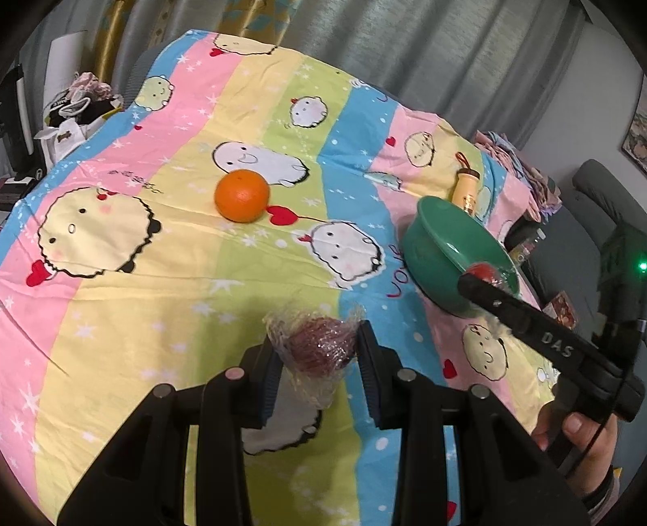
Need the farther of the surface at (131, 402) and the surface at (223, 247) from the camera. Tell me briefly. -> It would be the surface at (223, 247).
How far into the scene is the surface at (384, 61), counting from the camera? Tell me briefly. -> Depth: 0.700 metres.
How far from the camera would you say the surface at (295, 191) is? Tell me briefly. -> About 0.360 metres.
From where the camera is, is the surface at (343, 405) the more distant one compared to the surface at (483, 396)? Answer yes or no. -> yes
